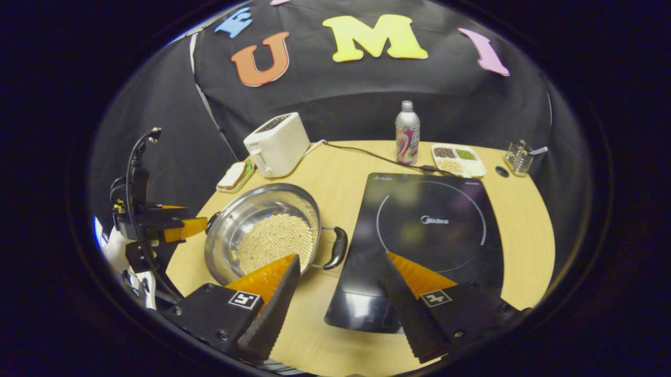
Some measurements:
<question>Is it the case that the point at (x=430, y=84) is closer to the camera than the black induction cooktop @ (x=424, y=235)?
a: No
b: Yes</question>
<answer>a</answer>
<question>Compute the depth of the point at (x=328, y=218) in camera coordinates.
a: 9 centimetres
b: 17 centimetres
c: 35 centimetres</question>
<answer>c</answer>
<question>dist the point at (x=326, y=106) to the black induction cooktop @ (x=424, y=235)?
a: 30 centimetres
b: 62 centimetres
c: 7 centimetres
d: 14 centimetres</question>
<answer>b</answer>
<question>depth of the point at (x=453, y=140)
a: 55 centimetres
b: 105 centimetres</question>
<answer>a</answer>
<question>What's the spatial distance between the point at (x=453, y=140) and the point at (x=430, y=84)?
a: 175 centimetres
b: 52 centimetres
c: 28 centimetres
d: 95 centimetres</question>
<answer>c</answer>
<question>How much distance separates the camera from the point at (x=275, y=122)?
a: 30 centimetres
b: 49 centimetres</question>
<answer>b</answer>
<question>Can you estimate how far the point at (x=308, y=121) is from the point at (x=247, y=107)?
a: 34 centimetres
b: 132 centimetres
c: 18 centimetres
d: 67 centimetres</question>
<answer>a</answer>
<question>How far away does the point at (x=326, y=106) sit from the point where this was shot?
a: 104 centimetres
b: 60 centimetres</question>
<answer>b</answer>
